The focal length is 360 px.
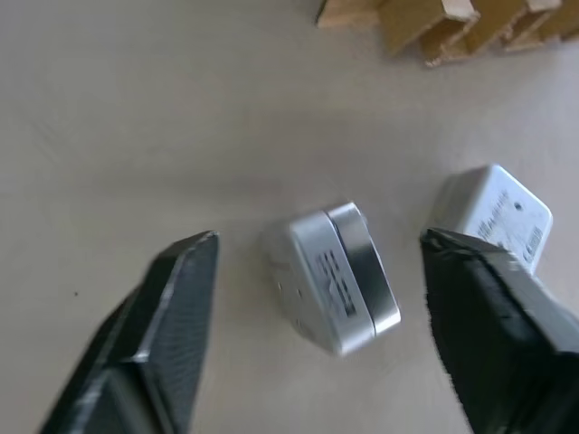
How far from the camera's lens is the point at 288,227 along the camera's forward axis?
11.4 centimetres

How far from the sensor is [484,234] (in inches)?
5.86

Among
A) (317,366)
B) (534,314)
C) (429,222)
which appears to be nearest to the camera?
(534,314)

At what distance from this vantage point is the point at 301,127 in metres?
0.150

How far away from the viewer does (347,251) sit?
0.115 metres

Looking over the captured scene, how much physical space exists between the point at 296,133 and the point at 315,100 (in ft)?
0.058

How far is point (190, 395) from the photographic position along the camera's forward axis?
0.072 m

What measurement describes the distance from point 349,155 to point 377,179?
1.7 centimetres

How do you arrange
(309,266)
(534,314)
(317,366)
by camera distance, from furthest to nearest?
1. (317,366)
2. (309,266)
3. (534,314)

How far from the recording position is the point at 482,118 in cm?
18.0

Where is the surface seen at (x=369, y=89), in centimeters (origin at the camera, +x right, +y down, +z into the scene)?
(3.8, -5.7, 16.2)

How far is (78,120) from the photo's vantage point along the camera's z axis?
0.126 meters

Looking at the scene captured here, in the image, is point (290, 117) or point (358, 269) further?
point (290, 117)

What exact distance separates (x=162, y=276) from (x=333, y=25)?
0.139 metres

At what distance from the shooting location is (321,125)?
0.500ft

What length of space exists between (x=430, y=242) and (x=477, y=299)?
0.026m

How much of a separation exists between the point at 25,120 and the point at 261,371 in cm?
12.0

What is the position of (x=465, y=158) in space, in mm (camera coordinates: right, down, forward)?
(88, -28, 173)

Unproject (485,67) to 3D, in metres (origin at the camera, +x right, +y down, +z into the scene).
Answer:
(0.105, -0.077, 0.184)

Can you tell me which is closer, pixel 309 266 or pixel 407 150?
pixel 309 266

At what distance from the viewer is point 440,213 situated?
0.164m

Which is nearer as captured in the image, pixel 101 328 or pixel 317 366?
pixel 101 328

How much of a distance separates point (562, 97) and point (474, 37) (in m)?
0.086
